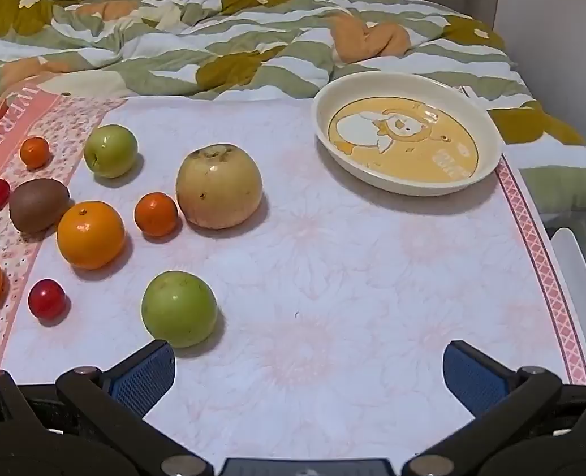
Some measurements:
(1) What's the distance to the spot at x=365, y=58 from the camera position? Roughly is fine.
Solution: 92 centimetres
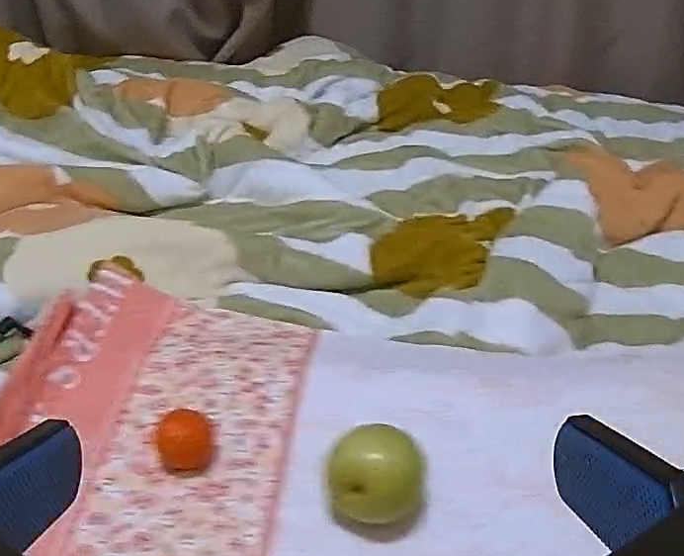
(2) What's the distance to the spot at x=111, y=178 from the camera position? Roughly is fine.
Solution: 99 centimetres
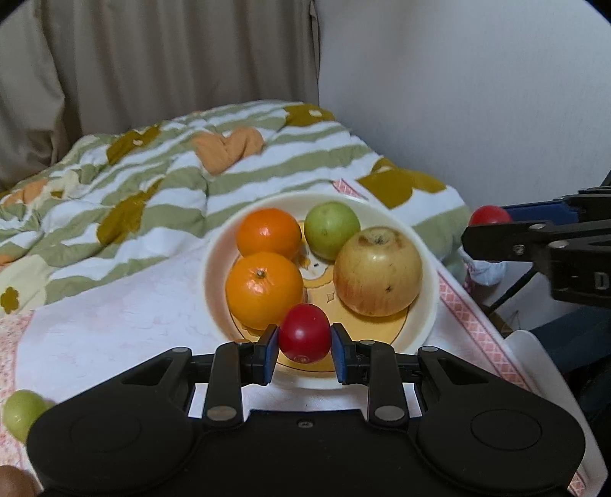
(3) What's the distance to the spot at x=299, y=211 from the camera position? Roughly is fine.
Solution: 29 centimetres
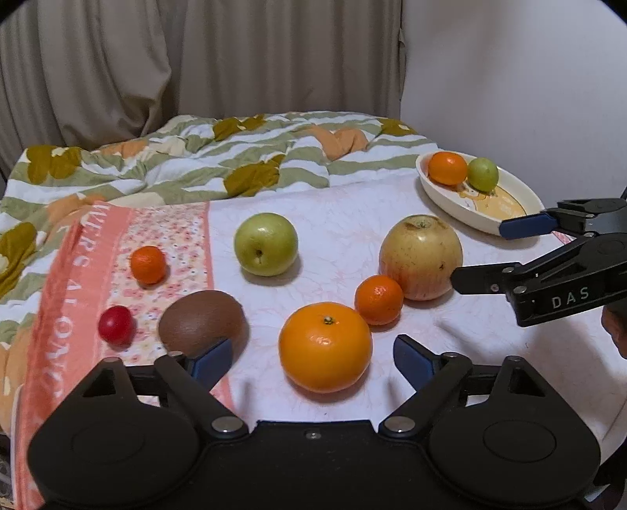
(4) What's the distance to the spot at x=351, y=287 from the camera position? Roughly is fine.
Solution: 25 centimetres
